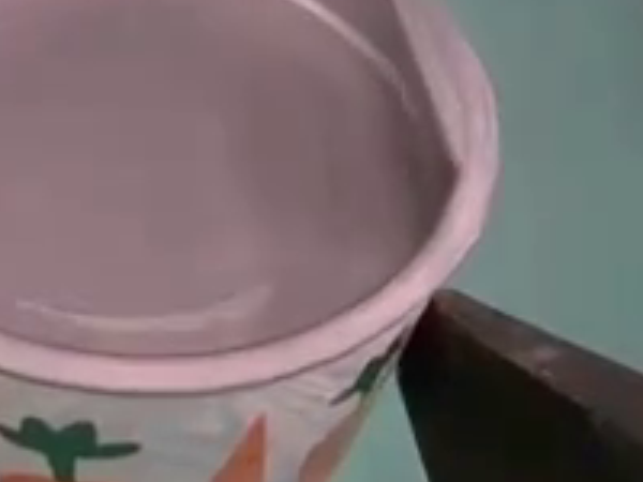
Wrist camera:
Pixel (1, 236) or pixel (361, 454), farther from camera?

pixel (361, 454)

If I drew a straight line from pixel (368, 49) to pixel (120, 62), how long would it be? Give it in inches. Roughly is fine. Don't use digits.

one inch

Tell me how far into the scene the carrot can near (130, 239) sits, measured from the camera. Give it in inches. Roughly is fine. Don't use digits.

four inches

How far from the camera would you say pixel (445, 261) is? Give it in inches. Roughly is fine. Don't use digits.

three inches

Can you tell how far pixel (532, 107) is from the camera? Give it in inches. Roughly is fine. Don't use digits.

eight inches

